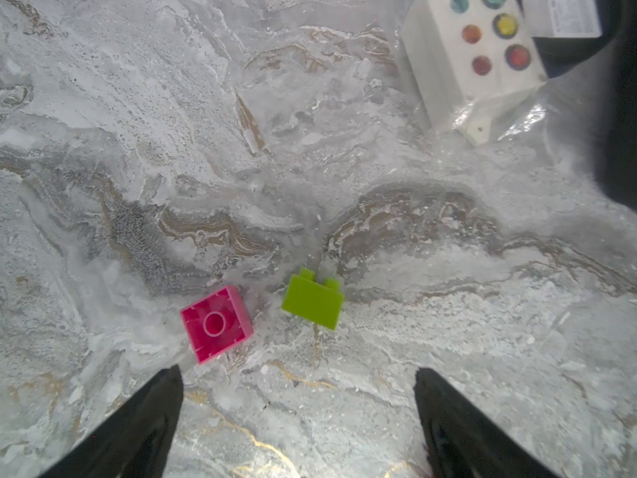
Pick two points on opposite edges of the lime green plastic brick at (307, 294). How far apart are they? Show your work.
Physical size ≈ 3.0 cm
Opposite edges: (288, 287), (340, 306)
Size in the image = sqrt((340 - 288)^2 + (306 - 287)^2) = 55 px
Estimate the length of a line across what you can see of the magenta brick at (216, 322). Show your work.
Physical size ≈ 3.2 cm
Opposite edges: (204, 298), (229, 348)
Size in the image = sqrt((229 - 204)^2 + (348 - 298)^2) = 56 px
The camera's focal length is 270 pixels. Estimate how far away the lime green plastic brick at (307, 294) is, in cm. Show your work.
Distance from the camera = focal length * physical size / size in the image = 270 * 3.0 / 55 = 14.7 cm
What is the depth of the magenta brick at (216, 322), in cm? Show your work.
Distance from the camera = focal length * physical size / size in the image = 270 * 3.2 / 56 = 15.4 cm
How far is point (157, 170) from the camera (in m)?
0.205
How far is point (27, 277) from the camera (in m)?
0.194
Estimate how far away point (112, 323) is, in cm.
18.5
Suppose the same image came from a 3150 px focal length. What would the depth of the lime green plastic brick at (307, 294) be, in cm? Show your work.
Distance from the camera = focal length * physical size / size in the image = 3150 * 3.0 / 55 = 171.8 cm
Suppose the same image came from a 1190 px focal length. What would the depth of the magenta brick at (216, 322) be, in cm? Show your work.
Distance from the camera = focal length * physical size / size in the image = 1190 * 3.2 / 56 = 68.0 cm
